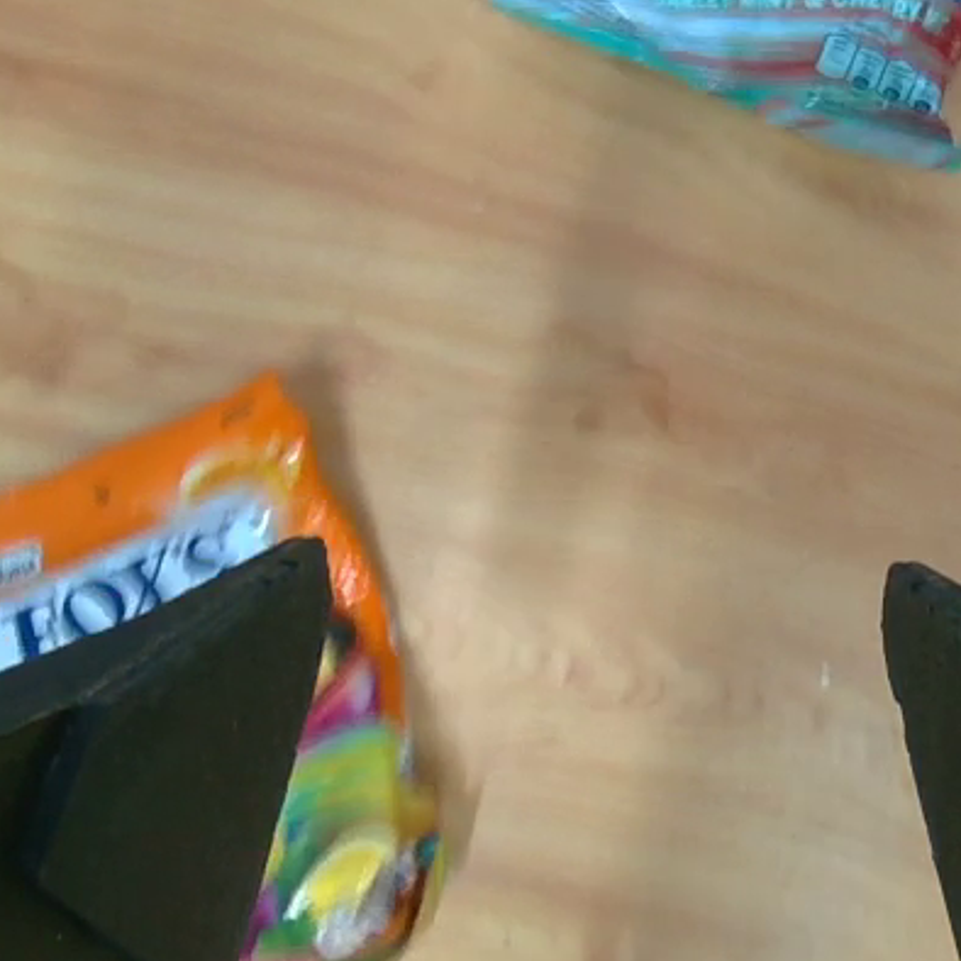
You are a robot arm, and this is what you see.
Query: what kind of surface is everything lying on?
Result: it's a light brown surface with a wood grain look.
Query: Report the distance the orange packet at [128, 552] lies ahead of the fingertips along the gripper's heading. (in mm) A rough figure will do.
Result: Approximately 62 mm.
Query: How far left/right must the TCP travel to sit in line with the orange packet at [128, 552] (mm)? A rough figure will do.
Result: It comes to 133 mm to the left.
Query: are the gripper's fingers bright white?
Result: no, the gripper's fingers are black.
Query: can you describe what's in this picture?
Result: a gripper's two dark fingers are over a wood-look surface, with a colourful orange fox's packet at the lower left and part of a teal and red packet at the top right.
